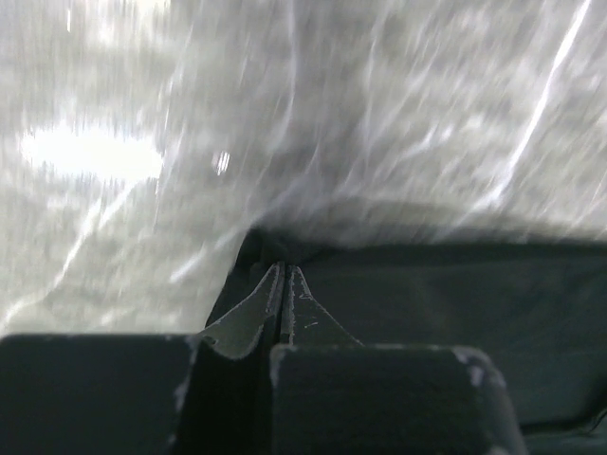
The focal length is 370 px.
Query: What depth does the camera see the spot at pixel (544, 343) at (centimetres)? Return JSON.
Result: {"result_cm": 27.3}
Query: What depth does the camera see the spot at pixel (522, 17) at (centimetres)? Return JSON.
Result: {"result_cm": 15.3}
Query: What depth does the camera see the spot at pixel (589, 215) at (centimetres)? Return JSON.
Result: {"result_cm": 22.2}
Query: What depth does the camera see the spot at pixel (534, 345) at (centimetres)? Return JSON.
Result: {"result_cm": 27.2}
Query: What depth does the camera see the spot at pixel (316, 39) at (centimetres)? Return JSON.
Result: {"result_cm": 14.2}
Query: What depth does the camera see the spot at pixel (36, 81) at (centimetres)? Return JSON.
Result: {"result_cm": 12.9}
